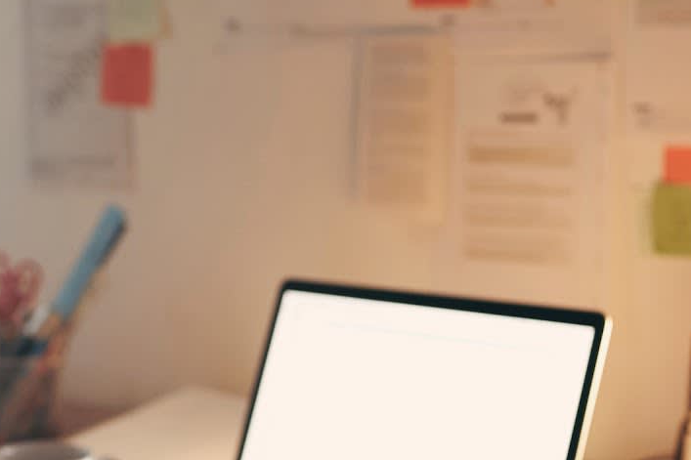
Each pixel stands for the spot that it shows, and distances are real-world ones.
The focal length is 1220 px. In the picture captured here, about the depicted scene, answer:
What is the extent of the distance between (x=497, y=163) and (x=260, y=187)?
1.08ft

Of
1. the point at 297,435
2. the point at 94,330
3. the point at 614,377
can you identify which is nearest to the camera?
the point at 297,435

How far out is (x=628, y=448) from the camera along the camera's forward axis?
1472mm

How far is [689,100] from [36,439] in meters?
0.89

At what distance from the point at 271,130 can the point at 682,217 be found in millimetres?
540

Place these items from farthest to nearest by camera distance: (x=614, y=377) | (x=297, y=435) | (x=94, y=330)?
(x=94, y=330)
(x=614, y=377)
(x=297, y=435)

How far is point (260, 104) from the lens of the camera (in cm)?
163

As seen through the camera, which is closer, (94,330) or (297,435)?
(297,435)

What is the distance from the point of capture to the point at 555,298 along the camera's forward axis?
148 cm

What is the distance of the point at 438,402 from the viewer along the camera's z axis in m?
1.16

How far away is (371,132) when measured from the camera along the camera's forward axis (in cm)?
156

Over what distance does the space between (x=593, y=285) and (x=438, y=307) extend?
0.33 meters

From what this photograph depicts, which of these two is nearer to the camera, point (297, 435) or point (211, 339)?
point (297, 435)

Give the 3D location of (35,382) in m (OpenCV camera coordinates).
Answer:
(-0.39, 0.19, 1.52)

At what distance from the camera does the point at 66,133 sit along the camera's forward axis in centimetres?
174

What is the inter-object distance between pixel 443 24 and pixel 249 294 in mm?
439

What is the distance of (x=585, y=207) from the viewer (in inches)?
57.1

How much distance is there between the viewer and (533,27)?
1471mm

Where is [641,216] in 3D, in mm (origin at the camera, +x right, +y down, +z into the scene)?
(341, -15, 1431)

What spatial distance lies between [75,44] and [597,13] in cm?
73

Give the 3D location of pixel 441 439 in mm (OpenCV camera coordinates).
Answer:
(91, 198, 1153)

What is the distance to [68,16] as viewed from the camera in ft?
5.68
